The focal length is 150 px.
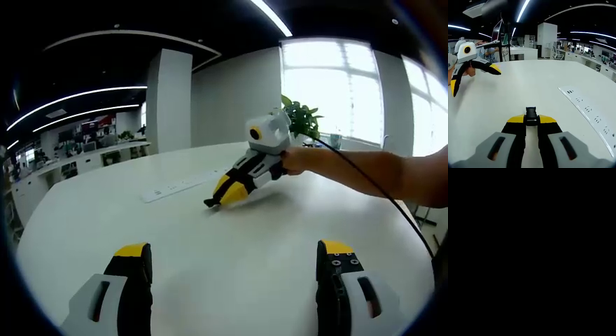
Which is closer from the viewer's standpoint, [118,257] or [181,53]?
[118,257]

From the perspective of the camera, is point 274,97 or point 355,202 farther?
point 274,97

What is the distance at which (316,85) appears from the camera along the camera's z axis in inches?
68.34

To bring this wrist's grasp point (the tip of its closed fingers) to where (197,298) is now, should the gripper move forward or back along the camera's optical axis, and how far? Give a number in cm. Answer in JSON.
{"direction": "back", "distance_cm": 2.1}

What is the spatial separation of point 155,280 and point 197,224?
4.55 inches

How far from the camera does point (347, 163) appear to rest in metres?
0.21

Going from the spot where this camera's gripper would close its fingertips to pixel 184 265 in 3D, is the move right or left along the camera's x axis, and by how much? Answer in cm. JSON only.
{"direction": "left", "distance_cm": 5.0}

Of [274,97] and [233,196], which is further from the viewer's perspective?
[274,97]

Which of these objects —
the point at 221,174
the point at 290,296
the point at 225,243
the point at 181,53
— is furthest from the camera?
the point at 181,53

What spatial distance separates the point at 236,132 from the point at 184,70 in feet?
5.44

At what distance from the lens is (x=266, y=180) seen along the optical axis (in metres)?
0.26

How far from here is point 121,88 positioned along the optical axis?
9.958 ft

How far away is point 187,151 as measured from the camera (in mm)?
916

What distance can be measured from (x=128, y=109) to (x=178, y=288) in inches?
259.41

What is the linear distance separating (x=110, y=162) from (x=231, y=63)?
155.59 inches

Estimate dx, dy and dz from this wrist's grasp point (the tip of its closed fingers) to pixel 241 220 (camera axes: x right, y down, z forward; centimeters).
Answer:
(2.0, 2.0, 10.9)

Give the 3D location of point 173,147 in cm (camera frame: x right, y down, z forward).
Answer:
(-107.0, -54.0, 258.2)

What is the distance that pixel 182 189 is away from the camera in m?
0.34

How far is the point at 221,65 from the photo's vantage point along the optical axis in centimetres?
262.2

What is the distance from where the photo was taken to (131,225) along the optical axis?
0.20 metres

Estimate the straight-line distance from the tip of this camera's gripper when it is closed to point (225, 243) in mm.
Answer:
70

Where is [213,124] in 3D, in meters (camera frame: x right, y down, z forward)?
(-0.403, -1.189, 3.230)

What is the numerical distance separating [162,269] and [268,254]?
128 mm

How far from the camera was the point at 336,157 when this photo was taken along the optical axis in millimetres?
224

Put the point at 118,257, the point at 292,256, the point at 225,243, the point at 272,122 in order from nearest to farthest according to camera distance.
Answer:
1. the point at 118,257
2. the point at 292,256
3. the point at 225,243
4. the point at 272,122

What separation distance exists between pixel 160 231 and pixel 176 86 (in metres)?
2.84

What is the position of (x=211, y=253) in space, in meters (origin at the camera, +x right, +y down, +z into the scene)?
(-0.024, 0.094, 0.165)
